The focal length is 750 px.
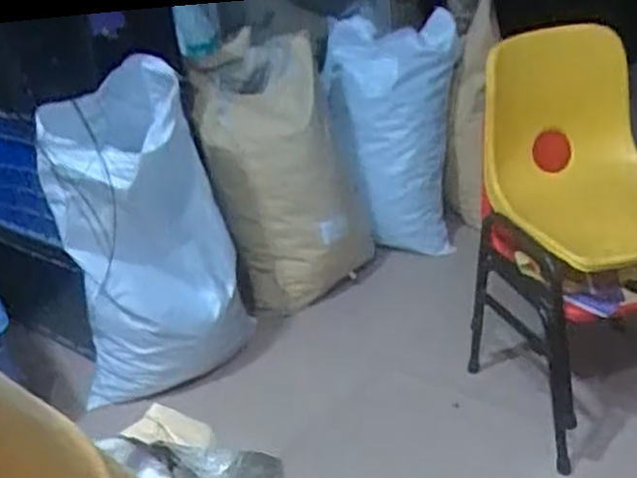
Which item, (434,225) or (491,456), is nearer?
(491,456)

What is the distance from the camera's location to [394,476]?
1.50 meters

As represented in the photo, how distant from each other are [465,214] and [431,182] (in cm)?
15.8

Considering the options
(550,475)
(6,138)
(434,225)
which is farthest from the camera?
(434,225)

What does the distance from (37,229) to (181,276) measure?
0.47m

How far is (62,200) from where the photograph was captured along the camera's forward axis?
4.887ft

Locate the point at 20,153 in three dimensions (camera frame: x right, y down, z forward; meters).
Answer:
(-0.718, -0.206, 1.808)

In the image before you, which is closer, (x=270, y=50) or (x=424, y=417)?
(x=424, y=417)

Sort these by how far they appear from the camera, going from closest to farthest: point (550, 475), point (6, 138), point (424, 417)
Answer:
point (550, 475), point (424, 417), point (6, 138)

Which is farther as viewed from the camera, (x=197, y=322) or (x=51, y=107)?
(x=197, y=322)

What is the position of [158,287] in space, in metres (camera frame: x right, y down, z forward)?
(-0.338, 0.103, 1.582)

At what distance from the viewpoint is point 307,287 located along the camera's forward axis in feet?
6.28

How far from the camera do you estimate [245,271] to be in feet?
6.38

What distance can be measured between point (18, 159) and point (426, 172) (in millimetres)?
1152

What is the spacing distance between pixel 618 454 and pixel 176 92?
1198mm

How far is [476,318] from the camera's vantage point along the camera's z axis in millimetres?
1568

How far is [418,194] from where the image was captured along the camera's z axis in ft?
7.27

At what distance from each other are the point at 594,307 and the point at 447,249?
0.89m

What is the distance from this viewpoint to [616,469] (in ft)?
4.40

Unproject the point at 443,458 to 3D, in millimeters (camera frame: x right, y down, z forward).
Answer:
(250, 438, 1488)

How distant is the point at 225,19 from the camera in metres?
2.65

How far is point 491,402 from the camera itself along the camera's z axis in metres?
1.53

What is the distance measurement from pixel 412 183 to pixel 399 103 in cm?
23.4
